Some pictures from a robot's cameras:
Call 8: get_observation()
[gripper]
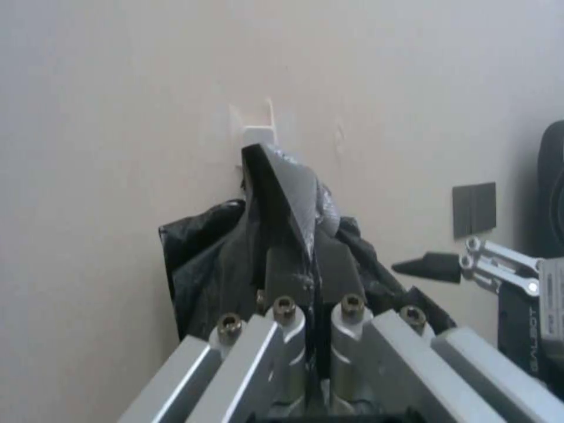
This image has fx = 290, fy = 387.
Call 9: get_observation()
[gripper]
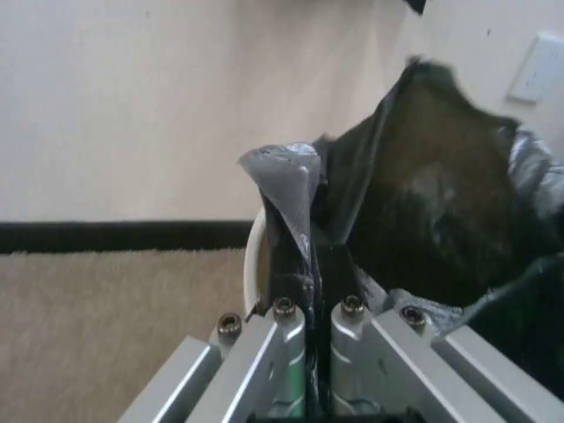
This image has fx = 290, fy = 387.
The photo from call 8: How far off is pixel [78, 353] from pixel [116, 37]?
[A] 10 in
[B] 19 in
[A] 10 in
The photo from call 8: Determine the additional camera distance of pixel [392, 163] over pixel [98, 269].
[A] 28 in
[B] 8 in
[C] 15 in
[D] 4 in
[B] 8 in
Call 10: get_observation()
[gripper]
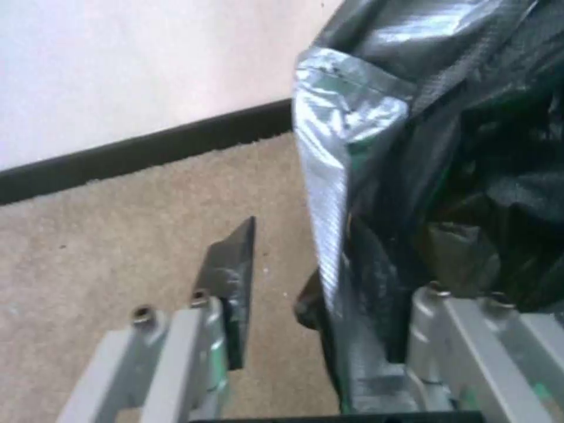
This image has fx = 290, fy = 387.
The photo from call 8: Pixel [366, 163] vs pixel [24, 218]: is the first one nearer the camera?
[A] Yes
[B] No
[B] No
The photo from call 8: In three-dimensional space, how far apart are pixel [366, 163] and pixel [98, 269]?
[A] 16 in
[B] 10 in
[A] 16 in
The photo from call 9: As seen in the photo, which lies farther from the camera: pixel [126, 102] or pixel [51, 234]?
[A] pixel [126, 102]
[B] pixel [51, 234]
[B] pixel [51, 234]
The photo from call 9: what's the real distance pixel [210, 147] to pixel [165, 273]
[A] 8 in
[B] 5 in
[A] 8 in
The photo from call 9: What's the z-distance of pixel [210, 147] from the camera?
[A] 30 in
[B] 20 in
[B] 20 in
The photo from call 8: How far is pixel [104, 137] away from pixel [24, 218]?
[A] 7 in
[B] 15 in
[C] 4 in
[C] 4 in
